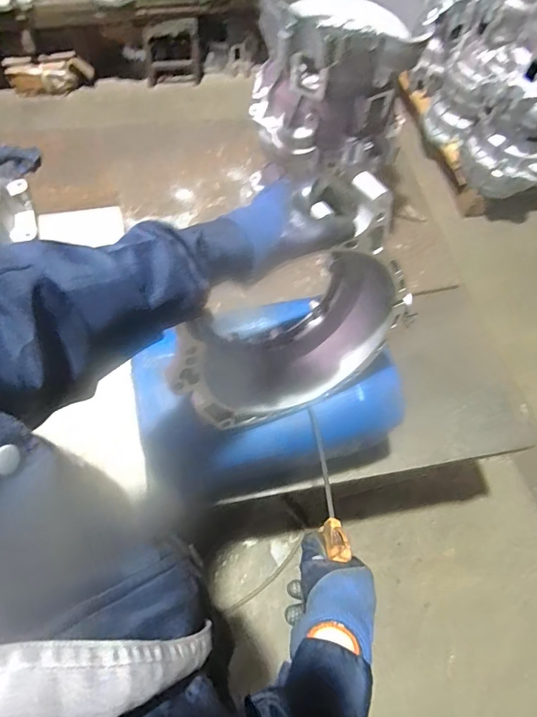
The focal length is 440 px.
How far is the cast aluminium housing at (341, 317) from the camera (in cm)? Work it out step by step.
Opposite edges: (390, 193), (207, 422)
Actual size ~ 39.3 cm
Apparent size = sqrt((390 - 207)**2 + (422 - 193)**2) = 293 px
Depth = focal length * actual size / apparent size = 440 * 39.3 / 293 = 59.0 cm
